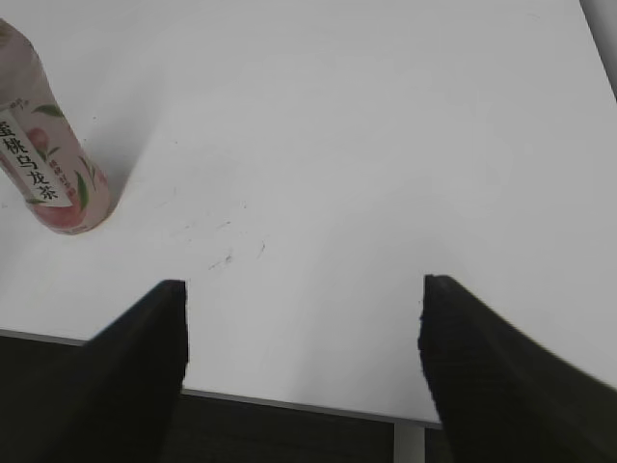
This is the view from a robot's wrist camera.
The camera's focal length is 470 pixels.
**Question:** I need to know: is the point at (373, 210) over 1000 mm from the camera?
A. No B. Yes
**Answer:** A. No

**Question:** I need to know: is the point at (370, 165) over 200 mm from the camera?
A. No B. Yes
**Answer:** B. Yes

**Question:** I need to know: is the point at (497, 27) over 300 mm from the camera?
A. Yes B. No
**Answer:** A. Yes

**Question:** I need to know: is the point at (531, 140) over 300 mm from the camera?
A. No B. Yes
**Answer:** B. Yes

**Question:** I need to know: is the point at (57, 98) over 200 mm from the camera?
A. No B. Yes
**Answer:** B. Yes

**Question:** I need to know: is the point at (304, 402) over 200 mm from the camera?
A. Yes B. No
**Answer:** A. Yes

